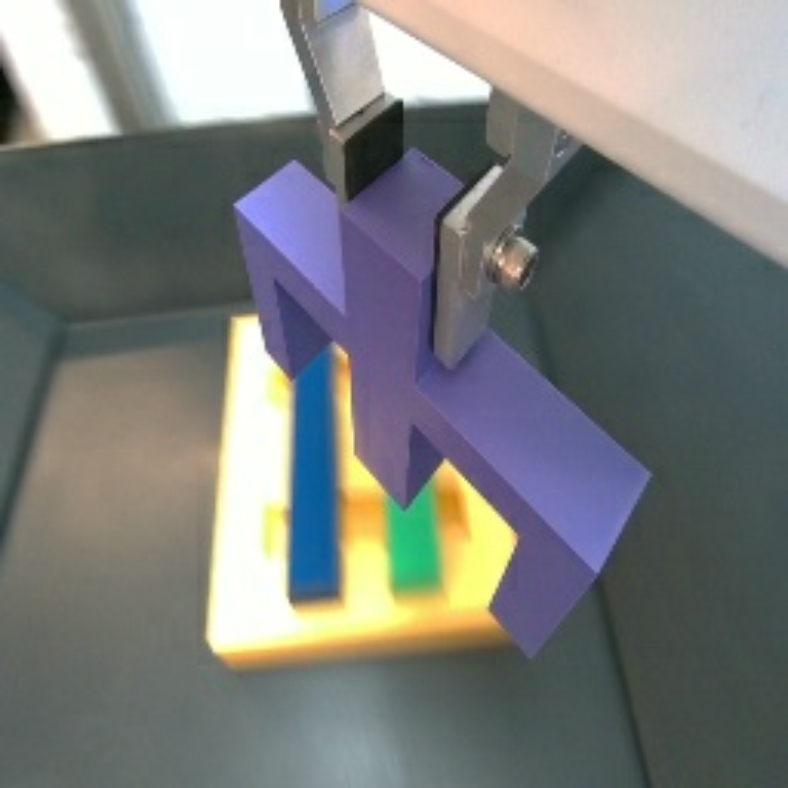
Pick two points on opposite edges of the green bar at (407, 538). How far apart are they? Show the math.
Real size ≈ 3.3 cm
Edge pixels: (388, 540), (434, 537)
Apparent size = √((434 - 388)² + (540 - 537)²) = 46 px
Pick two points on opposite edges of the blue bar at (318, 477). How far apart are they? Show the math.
Real size ≈ 3.0 cm
Edge pixels: (293, 477), (333, 477)
Apparent size = 333 - 293 = 40 px
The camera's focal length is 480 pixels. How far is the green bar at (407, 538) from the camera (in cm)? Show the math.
Distance from the camera = focal length · real size / apparent size = 480 · 3.3 / 46 = 34.4 cm
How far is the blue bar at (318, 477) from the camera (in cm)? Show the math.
Distance from the camera = focal length · real size / apparent size = 480 · 3.0 / 40 = 36.0 cm
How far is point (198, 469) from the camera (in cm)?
45.9
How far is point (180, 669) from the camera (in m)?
0.38
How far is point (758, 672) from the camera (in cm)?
29.9
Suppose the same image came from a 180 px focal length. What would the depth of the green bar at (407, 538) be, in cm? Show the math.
Distance from the camera = focal length · real size / apparent size = 180 · 3.3 / 46 = 12.9 cm
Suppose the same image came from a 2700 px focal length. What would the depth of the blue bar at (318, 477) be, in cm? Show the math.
Distance from the camera = focal length · real size / apparent size = 2700 · 3.0 / 40 = 202.5 cm
